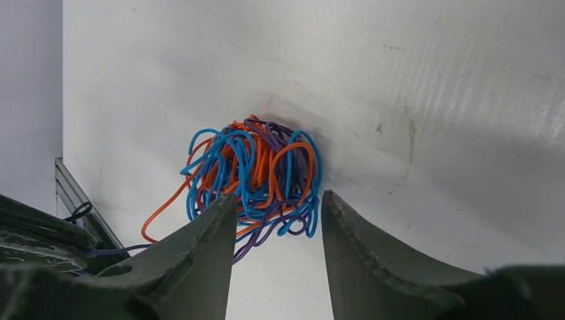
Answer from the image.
> I want to know how far the ball at pixel (255,172) is from the camera. Tell me briefly.
I'd say 7.1 inches.
> which is deeper the spot at pixel (364,27) or the spot at pixel (535,26)
Tell me briefly.
The spot at pixel (364,27) is the more distant one.
> what depth is the spot at pixel (172,82) at
Tell me briefly.
Roughly 12.1 inches from the viewpoint.
> How far away from the viewer does the spot at pixel (363,127) sit? Tell me briefly.
It's roughly 6.8 inches from the lens.
> what is distance of the spot at pixel (472,161) to the camera
Tell me briefly.
Somewhere near 5.5 inches.
> Please estimate how far the ball at pixel (255,172) lies from the spot at pixel (370,196). Tell me briefly.
Approximately 2.3 inches.
> please estimate depth for the spot at pixel (370,196)
Tell me briefly.
I'd estimate 6.9 inches.
